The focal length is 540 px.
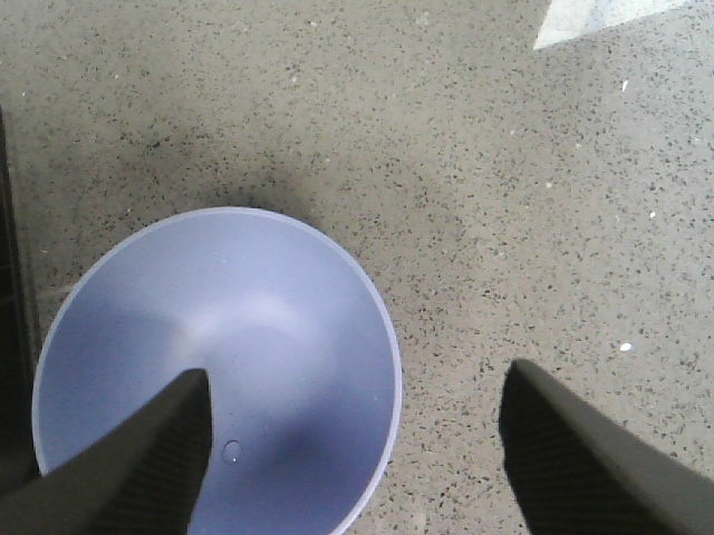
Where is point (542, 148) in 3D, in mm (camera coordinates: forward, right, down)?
(322, 106, -63)

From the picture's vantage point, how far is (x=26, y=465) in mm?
283

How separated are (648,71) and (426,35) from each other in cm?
13.6

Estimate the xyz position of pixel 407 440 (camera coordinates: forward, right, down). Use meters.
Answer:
(0.280, 0.024, 0.094)

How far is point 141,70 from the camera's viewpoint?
354mm

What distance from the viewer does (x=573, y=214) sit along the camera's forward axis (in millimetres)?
309

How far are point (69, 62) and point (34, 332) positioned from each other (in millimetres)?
176

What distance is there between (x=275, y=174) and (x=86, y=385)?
15.2cm

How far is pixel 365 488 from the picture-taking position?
0.21 metres

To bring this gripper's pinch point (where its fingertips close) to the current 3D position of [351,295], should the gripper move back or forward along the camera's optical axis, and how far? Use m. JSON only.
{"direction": "forward", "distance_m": 0.134}

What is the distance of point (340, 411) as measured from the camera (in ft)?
0.87

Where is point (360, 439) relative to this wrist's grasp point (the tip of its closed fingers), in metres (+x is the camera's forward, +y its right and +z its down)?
(0.119, -0.001, 0.048)

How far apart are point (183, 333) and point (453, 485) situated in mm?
158

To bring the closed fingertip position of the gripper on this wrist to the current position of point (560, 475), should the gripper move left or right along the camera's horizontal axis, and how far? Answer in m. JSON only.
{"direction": "right", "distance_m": 0.031}

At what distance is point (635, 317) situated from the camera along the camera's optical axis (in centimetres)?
29.2

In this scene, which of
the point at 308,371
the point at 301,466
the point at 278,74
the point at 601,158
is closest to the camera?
the point at 301,466

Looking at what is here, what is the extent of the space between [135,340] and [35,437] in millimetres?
64

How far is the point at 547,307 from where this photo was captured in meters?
0.30

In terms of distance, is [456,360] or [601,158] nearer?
[456,360]

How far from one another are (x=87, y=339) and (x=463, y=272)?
0.19 meters

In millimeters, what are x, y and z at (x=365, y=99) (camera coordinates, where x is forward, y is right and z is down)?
(339, 2, -97)

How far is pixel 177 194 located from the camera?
327 millimetres

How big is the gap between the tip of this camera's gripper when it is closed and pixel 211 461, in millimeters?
33

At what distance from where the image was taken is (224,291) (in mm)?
292

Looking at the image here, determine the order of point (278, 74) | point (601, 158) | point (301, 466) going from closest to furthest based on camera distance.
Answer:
point (301, 466)
point (601, 158)
point (278, 74)

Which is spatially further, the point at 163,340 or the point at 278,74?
the point at 278,74

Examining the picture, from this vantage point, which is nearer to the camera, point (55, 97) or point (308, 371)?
point (308, 371)
